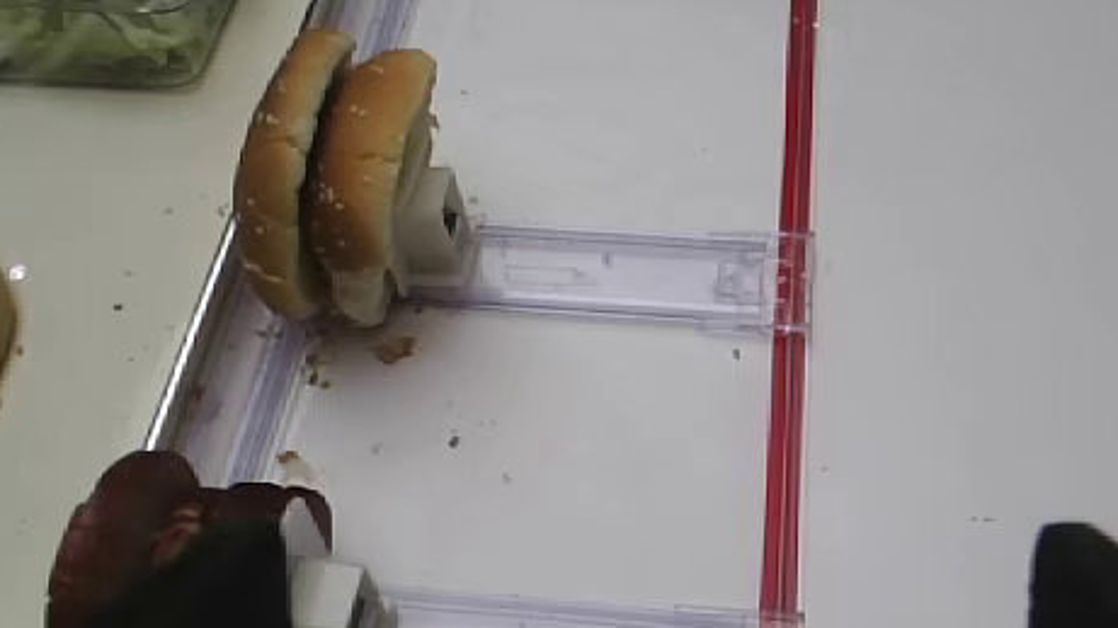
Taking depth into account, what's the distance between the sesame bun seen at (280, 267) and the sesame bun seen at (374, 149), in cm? 4.4
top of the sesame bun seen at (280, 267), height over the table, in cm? 9.5
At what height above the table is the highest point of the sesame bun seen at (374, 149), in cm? 8.9
